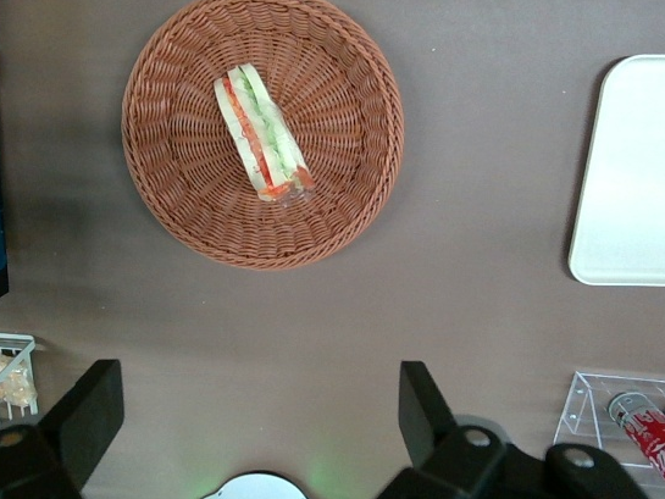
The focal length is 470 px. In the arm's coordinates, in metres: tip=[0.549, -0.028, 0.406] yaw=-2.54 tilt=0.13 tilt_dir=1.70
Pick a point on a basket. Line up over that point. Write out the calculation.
Basket: pixel (167, 179)
Where the gripper would land: (303, 182)
Error right in the image ≈ -0.158 m
Error up in the image ≈ -0.013 m
Image right, in the arm's axes = (cos(yaw), sin(yaw)) = (cos(-2.54), sin(-2.54)) = (-0.824, -0.566)
Image up, in the arm's axes = (-sin(yaw), cos(yaw)) = (0.566, -0.824)
Move = error right × image right + error up × image up = -0.158 × (-0.824, -0.566) + (-0.013) × (0.566, -0.824) = (0.123, 0.100) m
Goal = tip + move = (0.549, -0.028) + (0.123, 0.100) = (0.672, 0.072) m
Length of the move = √(0.123² + 0.100²) = 0.159 m
Already lined up (within 0.02 m)? 0.159 ≥ 0.02, so no
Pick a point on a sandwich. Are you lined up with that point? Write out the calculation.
Sandwich: pixel (262, 134)
Where the gripper would land: (303, 182)
Error right in the image ≈ -0.039 m
Error up in the image ≈ 0.045 m
Image right, in the arm's axes = (cos(yaw), sin(yaw)) = (cos(-2.54), sin(-2.54)) = (-0.824, -0.566)
Image up, in the arm's axes = (-sin(yaw), cos(yaw)) = (0.566, -0.824)
Move = error right × image right + error up × image up = -0.039 × (-0.824, -0.566) + 0.045 × (0.566, -0.824) = (0.058, -0.015) m
Goal = tip + move = (0.549, -0.028) + (0.058, -0.015) = (0.607, -0.043) m
Length of the move = √(0.058² + (-0.015)²) = 0.060 m
Lined up (within 0.02 m)? 0.060 ≥ 0.02, so no
